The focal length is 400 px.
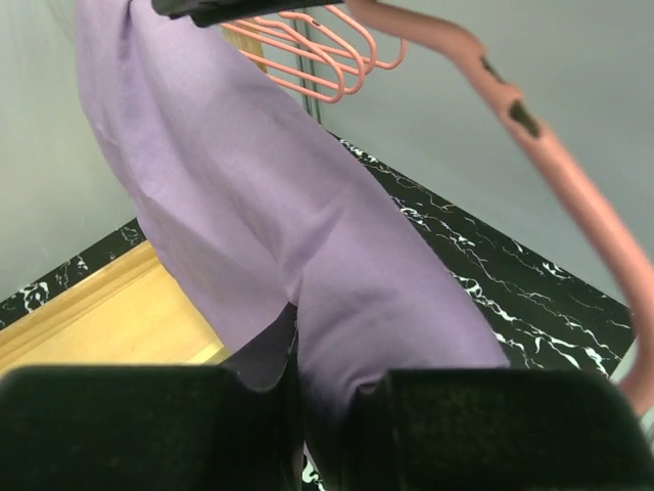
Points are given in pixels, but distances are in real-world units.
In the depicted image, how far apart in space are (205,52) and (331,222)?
9.1 centimetres

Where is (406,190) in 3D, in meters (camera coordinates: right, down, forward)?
(0.136, -0.102, 0.695)

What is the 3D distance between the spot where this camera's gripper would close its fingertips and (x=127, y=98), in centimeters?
13.2

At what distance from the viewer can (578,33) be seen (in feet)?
1.375

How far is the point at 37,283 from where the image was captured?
0.648 metres

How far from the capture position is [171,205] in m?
0.166

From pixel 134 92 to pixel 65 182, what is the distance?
52.6 cm

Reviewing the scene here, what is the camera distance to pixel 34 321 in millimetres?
558

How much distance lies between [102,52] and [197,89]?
9.7 cm

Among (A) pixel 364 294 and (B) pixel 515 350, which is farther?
(B) pixel 515 350

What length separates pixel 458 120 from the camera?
23.40 inches

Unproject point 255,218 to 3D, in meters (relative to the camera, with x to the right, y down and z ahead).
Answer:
(-0.021, -0.009, 0.118)

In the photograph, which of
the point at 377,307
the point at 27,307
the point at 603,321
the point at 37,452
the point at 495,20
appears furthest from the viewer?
the point at 27,307

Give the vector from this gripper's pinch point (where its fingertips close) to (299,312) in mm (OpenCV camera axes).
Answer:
(-5, -4, -53)

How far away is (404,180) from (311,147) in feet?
2.033

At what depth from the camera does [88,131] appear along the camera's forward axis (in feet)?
1.909

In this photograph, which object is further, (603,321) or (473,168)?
(473,168)

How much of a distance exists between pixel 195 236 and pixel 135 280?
53.2cm

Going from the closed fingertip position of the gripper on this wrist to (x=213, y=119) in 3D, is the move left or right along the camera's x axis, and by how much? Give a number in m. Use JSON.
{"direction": "left", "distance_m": 0.036}

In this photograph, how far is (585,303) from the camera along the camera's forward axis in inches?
21.03

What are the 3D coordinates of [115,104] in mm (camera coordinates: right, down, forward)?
(-103, -70, 192)

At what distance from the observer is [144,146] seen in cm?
18.0

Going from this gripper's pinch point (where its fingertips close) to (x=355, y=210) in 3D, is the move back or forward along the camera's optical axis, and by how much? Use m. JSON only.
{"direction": "back", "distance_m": 0.051}

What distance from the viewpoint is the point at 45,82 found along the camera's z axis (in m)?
0.514

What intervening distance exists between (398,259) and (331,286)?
0.016 m

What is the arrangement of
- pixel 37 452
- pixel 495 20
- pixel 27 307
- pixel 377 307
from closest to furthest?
1. pixel 37 452
2. pixel 377 307
3. pixel 495 20
4. pixel 27 307

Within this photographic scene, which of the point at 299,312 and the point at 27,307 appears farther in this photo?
the point at 27,307
